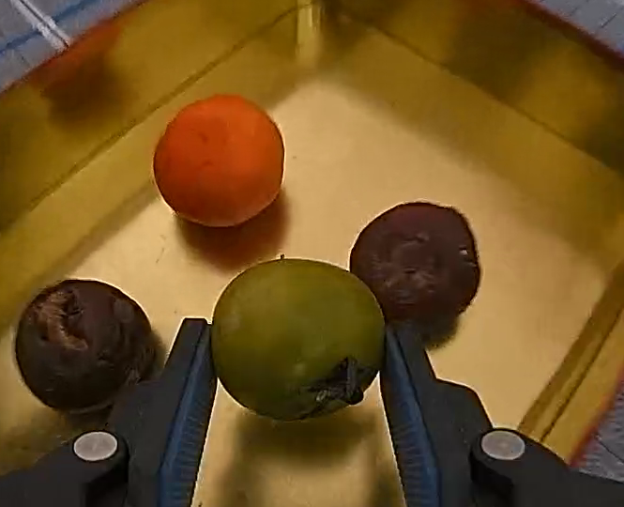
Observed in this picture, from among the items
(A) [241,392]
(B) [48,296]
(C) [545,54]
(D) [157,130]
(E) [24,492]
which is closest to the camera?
(E) [24,492]

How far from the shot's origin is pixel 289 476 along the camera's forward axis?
0.149 meters

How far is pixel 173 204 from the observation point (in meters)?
0.171

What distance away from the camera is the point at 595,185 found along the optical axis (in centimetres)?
19.1

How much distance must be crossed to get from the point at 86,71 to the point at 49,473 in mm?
141

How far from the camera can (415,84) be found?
0.216m

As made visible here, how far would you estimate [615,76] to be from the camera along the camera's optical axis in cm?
16.1

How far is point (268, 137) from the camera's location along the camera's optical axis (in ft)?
0.550

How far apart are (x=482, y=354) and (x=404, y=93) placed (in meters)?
0.105

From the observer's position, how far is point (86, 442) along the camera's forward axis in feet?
0.260

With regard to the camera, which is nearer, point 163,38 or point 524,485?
point 524,485

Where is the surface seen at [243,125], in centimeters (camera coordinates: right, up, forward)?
(-2.0, 3.7, 16.5)

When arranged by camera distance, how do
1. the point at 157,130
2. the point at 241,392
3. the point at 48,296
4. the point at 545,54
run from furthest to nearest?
the point at 157,130
the point at 545,54
the point at 48,296
the point at 241,392

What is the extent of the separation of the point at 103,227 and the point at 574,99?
0.555 ft

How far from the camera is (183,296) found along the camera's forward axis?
176mm

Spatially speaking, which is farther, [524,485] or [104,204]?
[104,204]

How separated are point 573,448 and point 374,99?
5.91 inches

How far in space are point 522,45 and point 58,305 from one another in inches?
6.66

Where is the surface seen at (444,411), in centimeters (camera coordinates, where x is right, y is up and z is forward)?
(2.2, -2.6, 9.1)

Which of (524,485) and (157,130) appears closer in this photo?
(524,485)

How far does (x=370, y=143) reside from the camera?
0.204 meters

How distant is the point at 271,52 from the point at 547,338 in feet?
0.506

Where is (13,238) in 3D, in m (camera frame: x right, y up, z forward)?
(-0.105, 0.003, 0.185)
